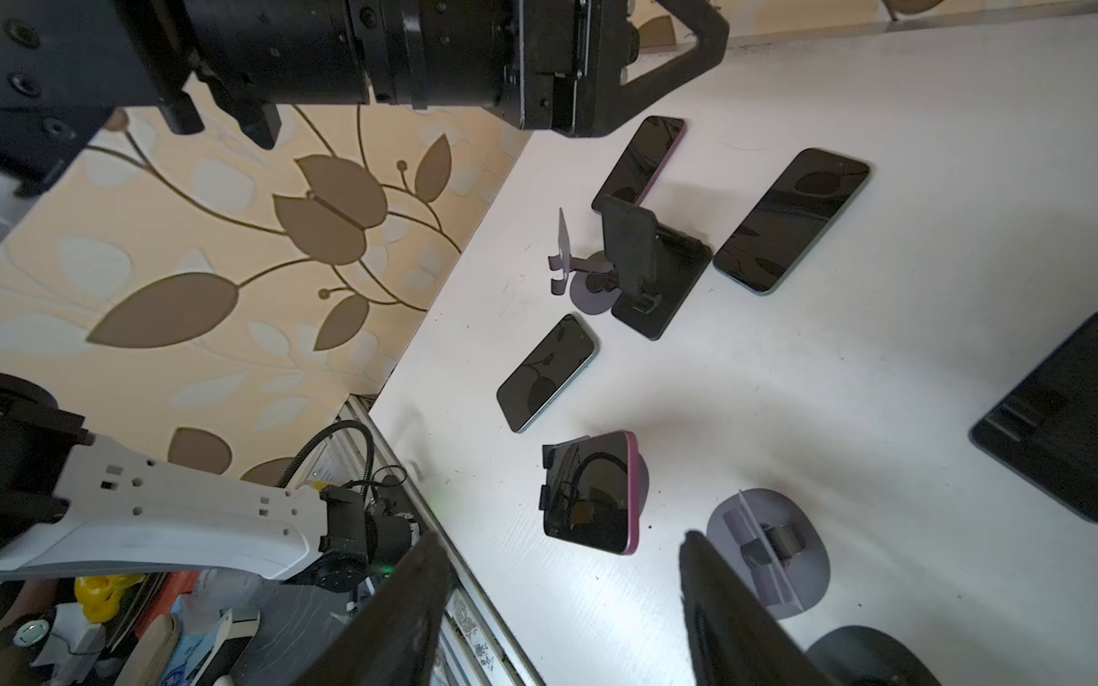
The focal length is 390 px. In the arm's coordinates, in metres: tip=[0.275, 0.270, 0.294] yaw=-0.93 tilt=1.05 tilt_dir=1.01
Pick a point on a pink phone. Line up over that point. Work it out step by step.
Pink phone: pixel (596, 475)
Where the gripper would land: (748, 552)
Error right in the picture ≈ -0.075 m
Error up in the picture ≈ 0.046 m
Picture right, in the arm's axes = (cos(yaw), sin(yaw)) = (cos(-0.93), sin(-0.93)) = (0.598, -0.802)
Picture up, in the arm's axes = (-sin(yaw), cos(yaw)) = (0.802, 0.598)
Move = error right × picture right + error up × picture up = -0.075 × (0.598, -0.802) + 0.046 × (0.802, 0.598) = (-0.008, 0.088) m
Target = tip + move = (0.275, 0.270) + (-0.008, 0.088) = (0.267, 0.358) m
Length of the move = √((-0.008)² + 0.088²) = 0.088 m
Lined up to begin with (within 0.02 m)? 0.088 ≥ 0.02, so no
